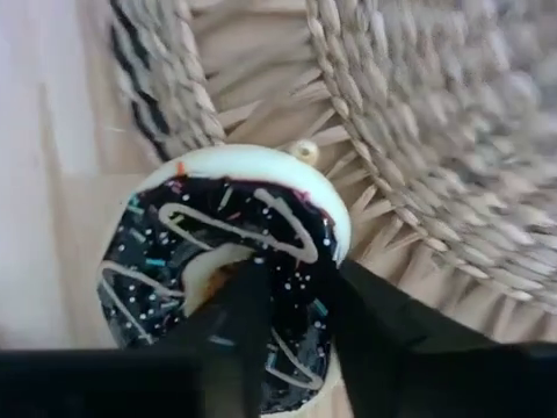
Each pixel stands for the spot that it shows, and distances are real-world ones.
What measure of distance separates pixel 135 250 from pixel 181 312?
2.1 cm

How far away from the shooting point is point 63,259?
148mm

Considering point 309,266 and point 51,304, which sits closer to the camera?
point 309,266

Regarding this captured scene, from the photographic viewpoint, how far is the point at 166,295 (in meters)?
0.101

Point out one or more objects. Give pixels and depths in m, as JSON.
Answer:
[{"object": "wicker mat", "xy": [456, 138], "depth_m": 0.096}]

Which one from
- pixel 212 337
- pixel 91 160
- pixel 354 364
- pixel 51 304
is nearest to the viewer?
pixel 212 337

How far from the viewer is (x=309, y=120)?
107 millimetres

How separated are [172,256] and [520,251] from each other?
98 millimetres

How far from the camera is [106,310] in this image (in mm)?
106

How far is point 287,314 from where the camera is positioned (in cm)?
9.4

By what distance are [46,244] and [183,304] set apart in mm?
82

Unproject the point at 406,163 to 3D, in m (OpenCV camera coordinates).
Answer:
(0.035, -0.013, 0.104)

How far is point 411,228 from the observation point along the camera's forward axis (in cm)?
11.2

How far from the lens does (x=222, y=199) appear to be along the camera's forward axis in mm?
90

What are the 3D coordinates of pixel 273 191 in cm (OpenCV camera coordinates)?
(-0.1, -0.4, 8.8)

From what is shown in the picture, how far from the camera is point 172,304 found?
0.101m

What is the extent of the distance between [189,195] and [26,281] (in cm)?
11.1

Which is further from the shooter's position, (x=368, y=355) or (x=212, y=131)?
(x=212, y=131)
